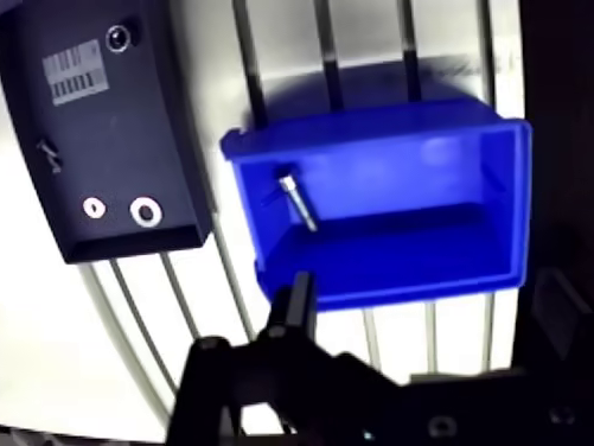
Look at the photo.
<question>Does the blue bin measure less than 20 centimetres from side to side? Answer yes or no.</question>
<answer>Yes</answer>
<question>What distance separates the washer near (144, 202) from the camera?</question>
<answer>Around 30.3 centimetres</answer>
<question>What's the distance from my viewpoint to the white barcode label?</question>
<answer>Around 25.9 centimetres</answer>
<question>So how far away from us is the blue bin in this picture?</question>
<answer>Around 30.4 centimetres</answer>
